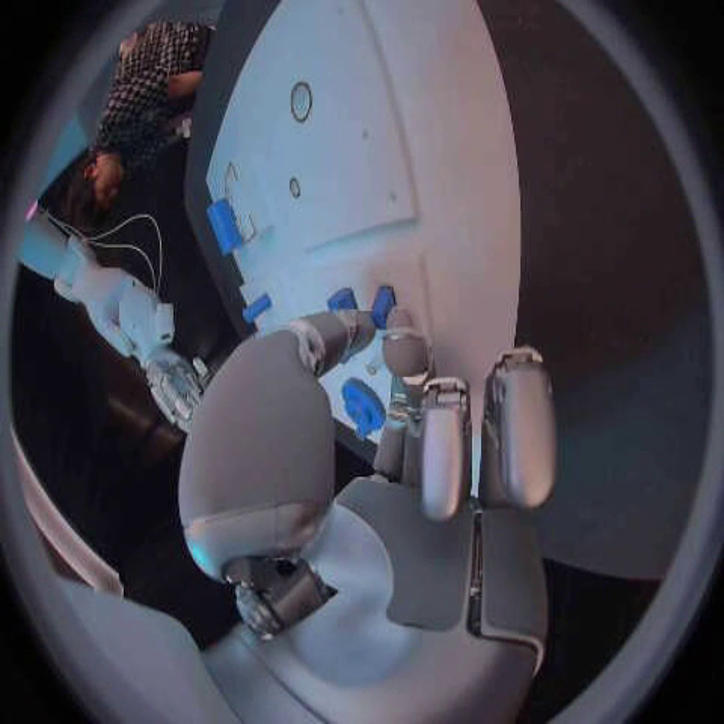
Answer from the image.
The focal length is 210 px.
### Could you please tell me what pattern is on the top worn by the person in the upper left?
The top has a checkered pattern.

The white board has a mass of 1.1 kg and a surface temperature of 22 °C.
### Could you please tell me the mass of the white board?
1.1 kg

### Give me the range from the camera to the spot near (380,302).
Roughly 12.0 cm.

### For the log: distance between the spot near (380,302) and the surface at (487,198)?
Roughly 7.4 cm.

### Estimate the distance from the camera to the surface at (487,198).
Roughly 7.3 cm.

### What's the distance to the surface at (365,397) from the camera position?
Roughly 20.6 cm.

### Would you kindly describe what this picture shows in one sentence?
A grey robotic hand reaches toward small blue pieces on a white board, with another robot arm and a person in a checkered top to the left.

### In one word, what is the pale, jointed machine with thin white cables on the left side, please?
Robot

